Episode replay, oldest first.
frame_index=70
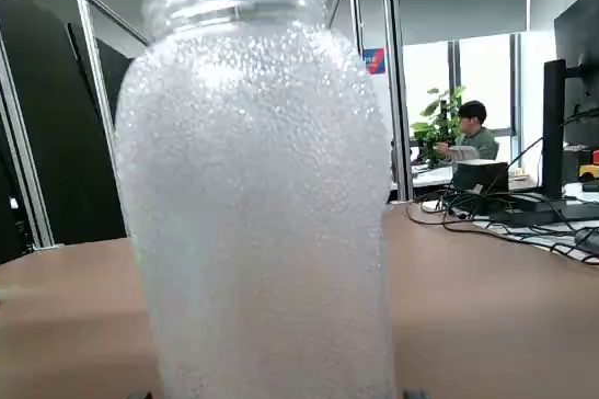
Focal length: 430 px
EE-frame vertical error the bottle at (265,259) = Up by 56 mm.
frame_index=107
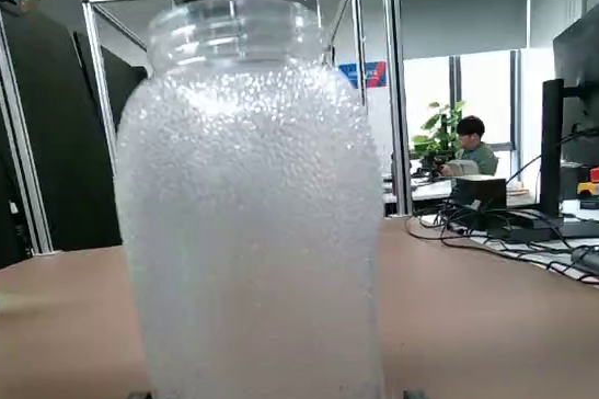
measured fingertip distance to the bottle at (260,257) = 67 mm.
